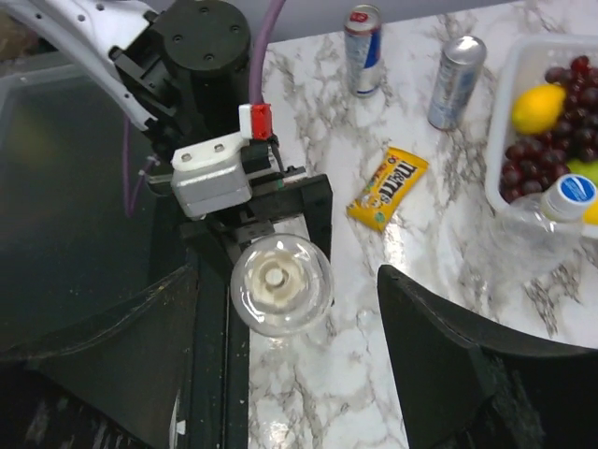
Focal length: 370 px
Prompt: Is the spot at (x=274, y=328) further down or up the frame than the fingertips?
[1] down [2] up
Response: [1]

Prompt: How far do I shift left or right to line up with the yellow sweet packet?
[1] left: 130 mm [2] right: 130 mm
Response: [2]

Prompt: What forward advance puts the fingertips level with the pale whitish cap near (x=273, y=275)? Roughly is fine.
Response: 21 mm

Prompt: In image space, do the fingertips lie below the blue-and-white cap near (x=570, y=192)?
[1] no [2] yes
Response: [2]

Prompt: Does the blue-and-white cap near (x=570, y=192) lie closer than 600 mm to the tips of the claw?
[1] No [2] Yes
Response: [2]

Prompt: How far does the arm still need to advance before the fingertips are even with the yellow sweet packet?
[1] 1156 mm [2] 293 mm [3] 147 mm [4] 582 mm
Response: [2]

